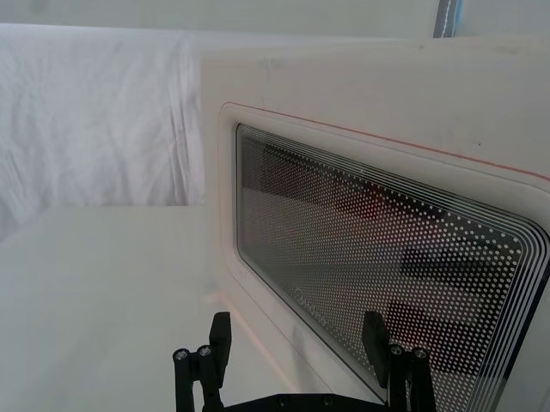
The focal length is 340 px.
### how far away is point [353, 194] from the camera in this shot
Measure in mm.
188

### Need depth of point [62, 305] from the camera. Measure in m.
0.366

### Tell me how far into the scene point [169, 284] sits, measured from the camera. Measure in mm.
404

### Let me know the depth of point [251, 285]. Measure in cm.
30.9

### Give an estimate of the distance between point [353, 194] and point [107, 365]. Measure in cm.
26.5

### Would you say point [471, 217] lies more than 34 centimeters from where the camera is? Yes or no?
No.

